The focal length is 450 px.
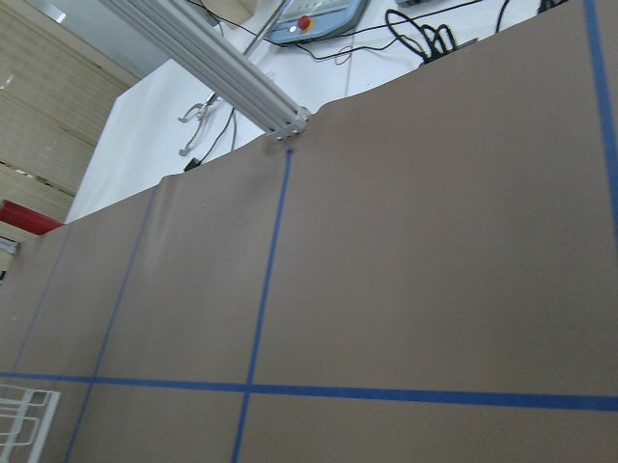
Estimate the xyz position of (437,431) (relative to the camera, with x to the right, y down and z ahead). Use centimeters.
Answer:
(11.1, 17.4, 38.2)

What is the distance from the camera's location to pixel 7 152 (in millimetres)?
1794

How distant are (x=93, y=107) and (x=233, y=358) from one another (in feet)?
6.95

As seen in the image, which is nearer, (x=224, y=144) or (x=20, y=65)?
(x=224, y=144)

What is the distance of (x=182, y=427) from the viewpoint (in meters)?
0.59

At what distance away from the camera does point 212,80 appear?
0.60m

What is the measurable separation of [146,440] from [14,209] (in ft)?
3.26

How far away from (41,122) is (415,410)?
2.21m

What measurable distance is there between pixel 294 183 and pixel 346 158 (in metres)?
0.09

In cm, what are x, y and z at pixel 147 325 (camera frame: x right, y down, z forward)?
(-27.2, 16.1, 74.8)

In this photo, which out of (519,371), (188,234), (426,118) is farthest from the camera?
(188,234)

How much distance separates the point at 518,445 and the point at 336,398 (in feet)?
0.58

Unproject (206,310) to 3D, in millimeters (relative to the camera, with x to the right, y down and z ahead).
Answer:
(-153, 119, 661)

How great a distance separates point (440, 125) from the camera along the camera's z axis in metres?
0.52

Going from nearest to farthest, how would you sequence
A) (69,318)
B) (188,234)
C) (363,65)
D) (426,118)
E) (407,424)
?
(407,424) → (426,118) → (188,234) → (363,65) → (69,318)

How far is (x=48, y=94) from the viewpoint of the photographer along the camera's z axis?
6.916 ft

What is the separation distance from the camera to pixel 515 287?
0.39 m

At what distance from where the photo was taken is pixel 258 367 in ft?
1.79

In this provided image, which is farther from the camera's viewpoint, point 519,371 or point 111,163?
point 111,163

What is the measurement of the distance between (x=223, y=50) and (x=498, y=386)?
1.602 feet

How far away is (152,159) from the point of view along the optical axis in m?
1.29

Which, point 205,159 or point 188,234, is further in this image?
point 205,159

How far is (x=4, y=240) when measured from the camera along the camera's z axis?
1.39 metres
